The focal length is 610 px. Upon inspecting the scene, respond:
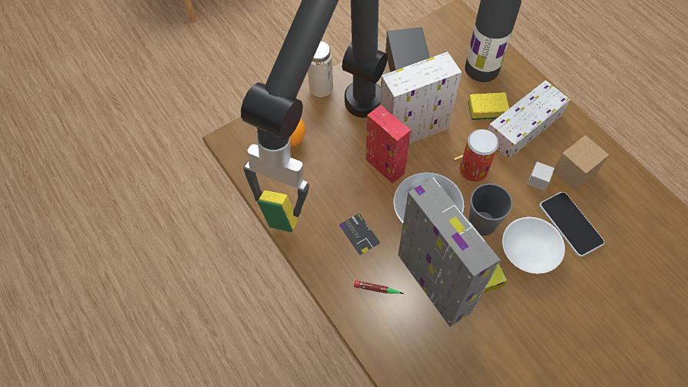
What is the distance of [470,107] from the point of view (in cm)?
148.9

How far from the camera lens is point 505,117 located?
1412 millimetres

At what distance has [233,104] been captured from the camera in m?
2.46

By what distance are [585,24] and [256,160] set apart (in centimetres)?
201.5

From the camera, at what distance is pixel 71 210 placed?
2234 millimetres

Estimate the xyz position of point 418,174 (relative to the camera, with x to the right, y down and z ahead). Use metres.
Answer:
(0.165, -0.042, 1.365)

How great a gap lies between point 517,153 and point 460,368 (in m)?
0.53

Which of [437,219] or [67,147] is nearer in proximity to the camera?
[437,219]

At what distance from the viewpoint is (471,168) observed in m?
1.35

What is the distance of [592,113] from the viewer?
7.900ft

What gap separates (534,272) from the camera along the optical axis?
1.26 metres

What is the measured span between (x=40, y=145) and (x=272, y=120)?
172.9 cm

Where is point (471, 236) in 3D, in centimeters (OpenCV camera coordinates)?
(21.4, 7.3, 102.6)

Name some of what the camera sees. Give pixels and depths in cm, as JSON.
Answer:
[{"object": "bowl", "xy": [533, 245], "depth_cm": 132.0}, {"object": "box", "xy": [387, 143], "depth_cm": 129.2}, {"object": "jar", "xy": [321, 71], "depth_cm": 143.4}, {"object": "can", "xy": [478, 155], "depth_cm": 130.3}]

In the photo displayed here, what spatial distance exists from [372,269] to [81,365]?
1182 mm

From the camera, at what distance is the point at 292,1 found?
2.72 meters

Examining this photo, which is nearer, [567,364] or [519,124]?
[567,364]

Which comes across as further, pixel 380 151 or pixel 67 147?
pixel 67 147
